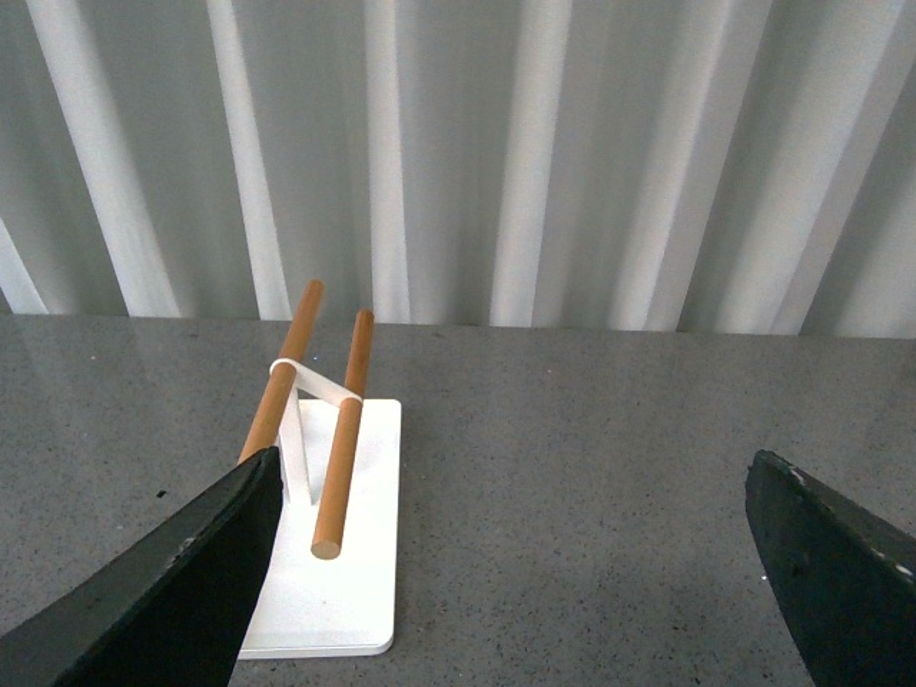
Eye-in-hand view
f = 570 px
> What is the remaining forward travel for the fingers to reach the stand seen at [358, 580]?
7.2 inches
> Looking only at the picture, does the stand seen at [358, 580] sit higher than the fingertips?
no
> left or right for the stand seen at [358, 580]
left
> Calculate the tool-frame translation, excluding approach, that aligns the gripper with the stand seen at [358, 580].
3.0 inches to the left, then 10.3 inches down
